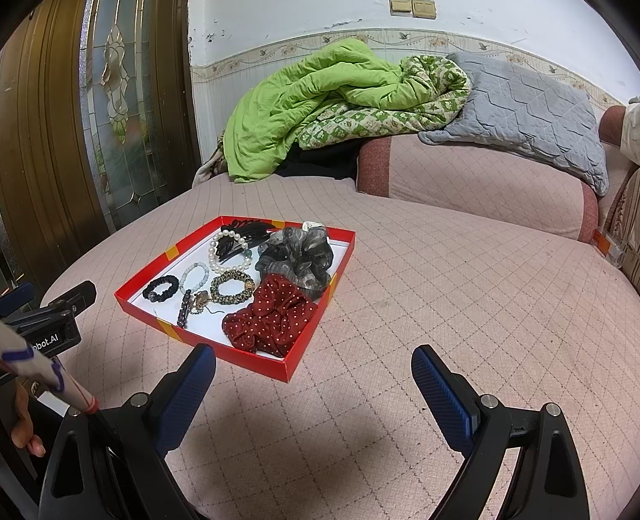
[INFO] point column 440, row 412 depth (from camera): 2.9 in
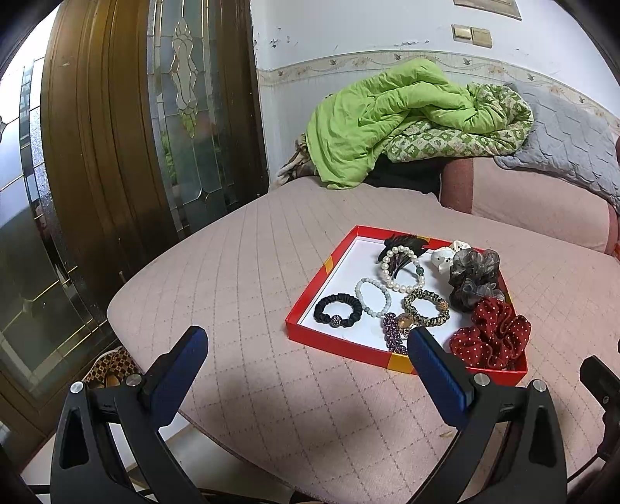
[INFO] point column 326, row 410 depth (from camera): 7.2 in
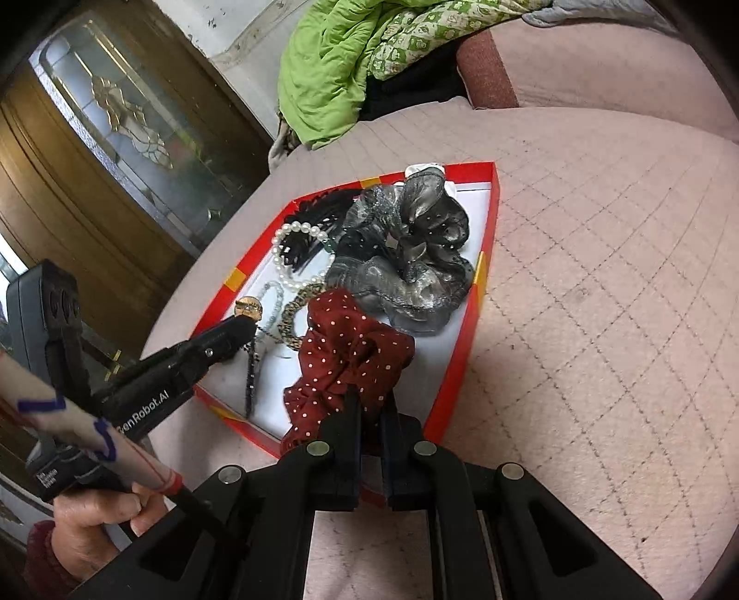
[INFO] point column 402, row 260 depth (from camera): 6.1 in
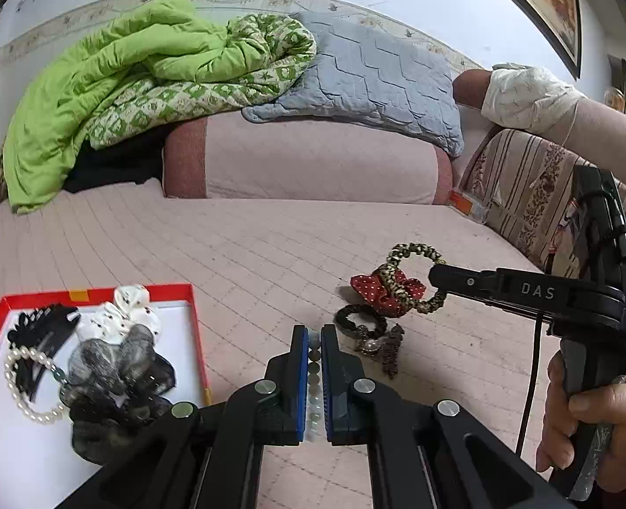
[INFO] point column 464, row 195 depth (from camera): 28.6 in
